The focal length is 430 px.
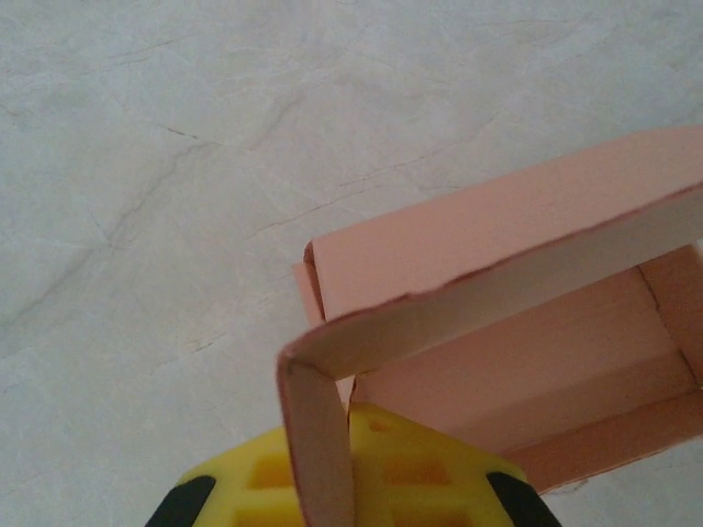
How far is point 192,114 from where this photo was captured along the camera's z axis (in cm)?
23.1

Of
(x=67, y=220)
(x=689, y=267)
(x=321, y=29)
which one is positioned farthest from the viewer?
(x=321, y=29)

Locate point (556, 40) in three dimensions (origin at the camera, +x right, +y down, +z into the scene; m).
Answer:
(0.117, -0.125, 0.236)

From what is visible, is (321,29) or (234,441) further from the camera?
(321,29)

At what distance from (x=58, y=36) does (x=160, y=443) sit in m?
0.23

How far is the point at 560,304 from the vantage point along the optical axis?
7.51 inches

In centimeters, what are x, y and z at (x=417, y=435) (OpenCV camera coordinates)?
(1.3, 3.0, 7.4)

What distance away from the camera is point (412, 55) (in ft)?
0.78

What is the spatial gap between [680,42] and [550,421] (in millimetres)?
217

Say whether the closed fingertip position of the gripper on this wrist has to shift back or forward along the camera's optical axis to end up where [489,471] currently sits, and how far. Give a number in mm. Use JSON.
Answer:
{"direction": "back", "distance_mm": 30}

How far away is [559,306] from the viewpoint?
19.4cm

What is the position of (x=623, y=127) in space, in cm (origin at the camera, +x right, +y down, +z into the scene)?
(14.4, -7.1, 22.1)

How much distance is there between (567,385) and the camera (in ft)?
0.61

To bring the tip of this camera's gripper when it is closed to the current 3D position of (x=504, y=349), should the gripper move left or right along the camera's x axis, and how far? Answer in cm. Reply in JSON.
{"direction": "right", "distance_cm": 7.0}

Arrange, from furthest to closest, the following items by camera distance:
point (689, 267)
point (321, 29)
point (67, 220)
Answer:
point (321, 29) → point (67, 220) → point (689, 267)

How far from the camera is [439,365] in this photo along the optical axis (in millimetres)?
190

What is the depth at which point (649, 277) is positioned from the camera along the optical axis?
7.53 inches

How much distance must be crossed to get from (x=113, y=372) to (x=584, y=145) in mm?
257

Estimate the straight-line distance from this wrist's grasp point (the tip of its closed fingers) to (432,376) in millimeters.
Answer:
104

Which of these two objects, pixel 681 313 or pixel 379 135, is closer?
pixel 681 313

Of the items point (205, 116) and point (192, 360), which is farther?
point (205, 116)

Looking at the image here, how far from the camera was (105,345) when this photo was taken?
201 millimetres

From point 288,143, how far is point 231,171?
1.30 inches

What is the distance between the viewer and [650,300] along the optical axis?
0.19 m

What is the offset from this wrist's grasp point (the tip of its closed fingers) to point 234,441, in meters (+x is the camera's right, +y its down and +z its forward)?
(-0.049, 0.043, 0.096)

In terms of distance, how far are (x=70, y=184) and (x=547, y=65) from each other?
262 millimetres
